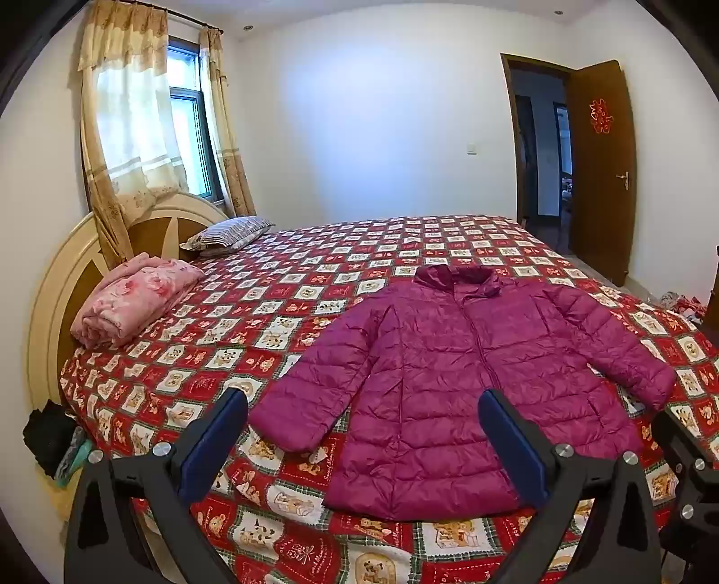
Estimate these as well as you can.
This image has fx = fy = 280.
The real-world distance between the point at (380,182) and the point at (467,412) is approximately 92.4 inches.
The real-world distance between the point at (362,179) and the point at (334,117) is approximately 26.0 inches.
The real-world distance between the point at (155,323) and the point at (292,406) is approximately 28.1 inches.
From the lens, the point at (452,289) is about 25.9 inches away.
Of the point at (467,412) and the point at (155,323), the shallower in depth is the point at (467,412).
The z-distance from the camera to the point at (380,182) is 90.9 inches.
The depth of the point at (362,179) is 91.0 inches.
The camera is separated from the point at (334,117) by 80.6 inches.
